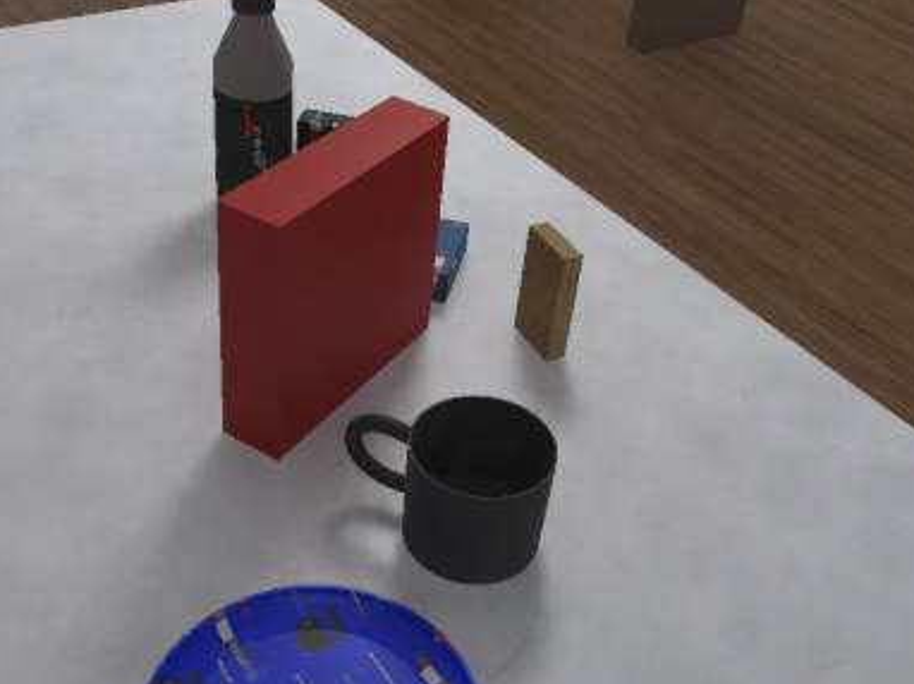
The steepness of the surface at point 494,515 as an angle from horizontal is 89 degrees.
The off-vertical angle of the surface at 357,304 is 0 degrees.
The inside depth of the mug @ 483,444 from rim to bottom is 5.7 cm.
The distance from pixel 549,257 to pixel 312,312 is 17.0 cm.
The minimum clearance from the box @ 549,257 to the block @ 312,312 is 5.8 cm.
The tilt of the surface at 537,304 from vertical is 0 degrees.
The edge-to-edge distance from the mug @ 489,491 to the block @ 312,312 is 3.9 cm.
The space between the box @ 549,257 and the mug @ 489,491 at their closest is 12.1 cm.
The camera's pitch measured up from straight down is 52 degrees.
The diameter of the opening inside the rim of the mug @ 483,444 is 7.5 cm.
